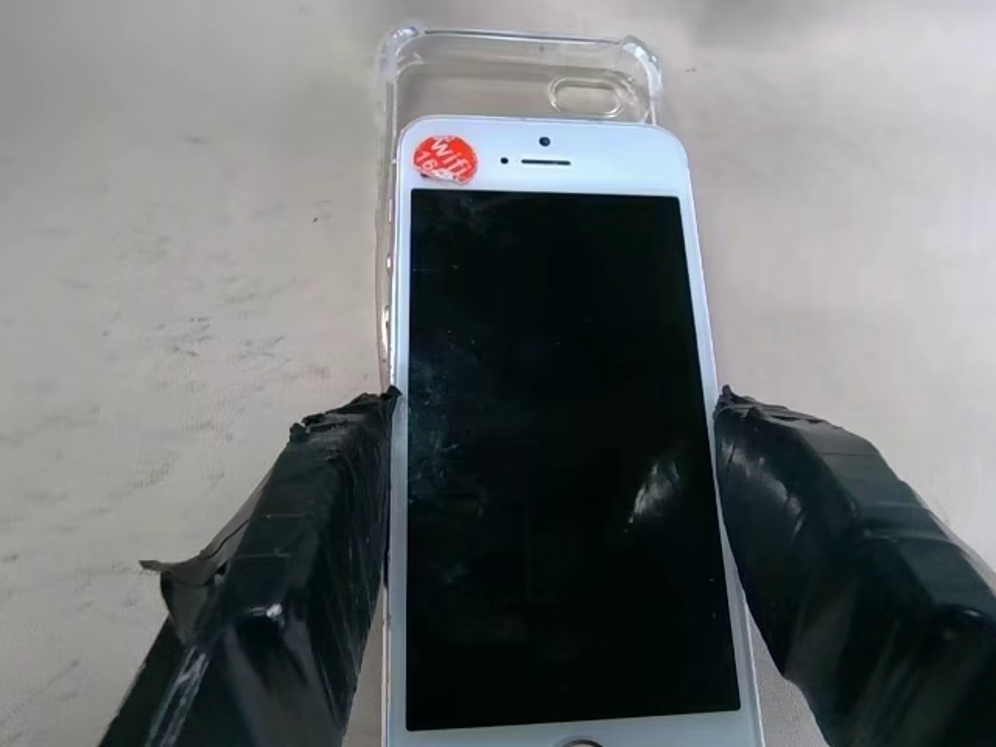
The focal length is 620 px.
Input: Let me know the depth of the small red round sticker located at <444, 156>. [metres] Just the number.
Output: 0.118
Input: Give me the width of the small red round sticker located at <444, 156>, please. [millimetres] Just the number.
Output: 12
